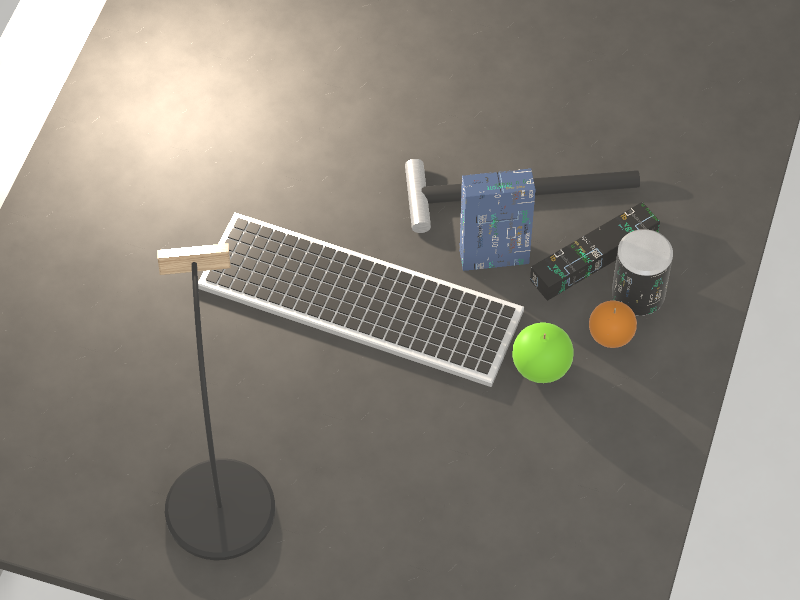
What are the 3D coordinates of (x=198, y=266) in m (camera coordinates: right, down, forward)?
(-0.255, -0.042, 2.672)

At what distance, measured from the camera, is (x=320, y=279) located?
9.552ft

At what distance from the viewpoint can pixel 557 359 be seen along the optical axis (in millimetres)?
2787

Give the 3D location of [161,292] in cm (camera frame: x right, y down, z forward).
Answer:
(-33.0, -1.0, 292.2)

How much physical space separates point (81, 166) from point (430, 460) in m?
0.691

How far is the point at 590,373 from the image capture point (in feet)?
9.347

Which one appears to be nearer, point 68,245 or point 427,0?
point 68,245

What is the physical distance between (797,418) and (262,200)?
3.586 ft

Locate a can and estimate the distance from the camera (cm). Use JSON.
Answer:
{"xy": [642, 271], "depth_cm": 280.6}

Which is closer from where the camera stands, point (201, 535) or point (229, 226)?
point (201, 535)

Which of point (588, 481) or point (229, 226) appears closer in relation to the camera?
point (588, 481)

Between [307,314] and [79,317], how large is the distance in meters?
0.315

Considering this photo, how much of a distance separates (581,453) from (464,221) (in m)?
0.348

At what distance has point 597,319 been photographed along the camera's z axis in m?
2.834

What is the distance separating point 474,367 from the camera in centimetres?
283.5

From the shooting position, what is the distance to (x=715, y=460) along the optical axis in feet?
11.578

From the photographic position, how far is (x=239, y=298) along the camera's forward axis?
2.901 m

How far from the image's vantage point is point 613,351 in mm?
2867
